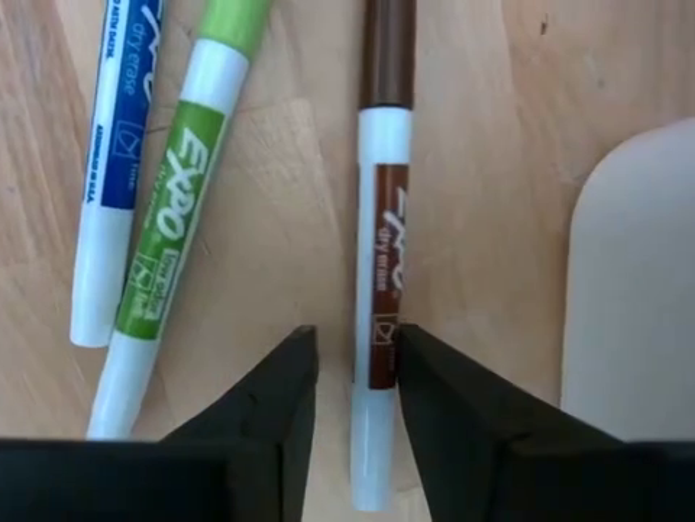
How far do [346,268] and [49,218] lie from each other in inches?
2.38

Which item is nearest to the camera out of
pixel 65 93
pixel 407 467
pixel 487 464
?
pixel 487 464

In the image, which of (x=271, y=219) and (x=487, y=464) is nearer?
(x=487, y=464)

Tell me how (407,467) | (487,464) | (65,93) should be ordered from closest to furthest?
(487,464) < (65,93) < (407,467)

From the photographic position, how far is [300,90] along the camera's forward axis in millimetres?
92

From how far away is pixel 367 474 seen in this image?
100mm

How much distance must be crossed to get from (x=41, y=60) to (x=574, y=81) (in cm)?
10.6

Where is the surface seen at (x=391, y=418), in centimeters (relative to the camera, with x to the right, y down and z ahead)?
(0.9, 3.3, 10.0)

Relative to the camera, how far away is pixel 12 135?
0.278ft

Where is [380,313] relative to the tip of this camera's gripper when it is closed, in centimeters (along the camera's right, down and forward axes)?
(0.5, -0.9, -1.6)

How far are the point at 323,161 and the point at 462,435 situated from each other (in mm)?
56

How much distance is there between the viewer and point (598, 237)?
98mm

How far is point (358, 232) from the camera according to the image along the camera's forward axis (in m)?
0.096

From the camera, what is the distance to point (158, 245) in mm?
84

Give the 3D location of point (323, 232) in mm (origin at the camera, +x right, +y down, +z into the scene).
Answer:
(-5, -6, 96)

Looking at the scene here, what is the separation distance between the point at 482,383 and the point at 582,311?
40 mm

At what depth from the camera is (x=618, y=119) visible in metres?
0.103

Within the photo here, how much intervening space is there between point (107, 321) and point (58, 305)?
0.043ft

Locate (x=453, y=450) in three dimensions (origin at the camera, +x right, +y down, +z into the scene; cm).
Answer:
(1.6, 3.0, 7.5)

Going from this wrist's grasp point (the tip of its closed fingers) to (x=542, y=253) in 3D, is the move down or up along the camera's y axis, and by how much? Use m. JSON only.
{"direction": "up", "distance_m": 0.021}

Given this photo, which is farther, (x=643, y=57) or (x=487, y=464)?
(x=643, y=57)

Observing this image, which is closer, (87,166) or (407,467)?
(87,166)

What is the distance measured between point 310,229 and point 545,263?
2.01 inches

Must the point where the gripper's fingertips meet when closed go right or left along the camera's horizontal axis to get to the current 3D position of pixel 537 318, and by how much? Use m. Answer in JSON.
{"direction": "right", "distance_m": 0.040}

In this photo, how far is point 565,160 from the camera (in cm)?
10.2

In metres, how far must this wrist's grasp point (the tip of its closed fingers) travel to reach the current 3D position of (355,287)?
0.017

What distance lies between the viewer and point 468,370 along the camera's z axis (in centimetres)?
8.2
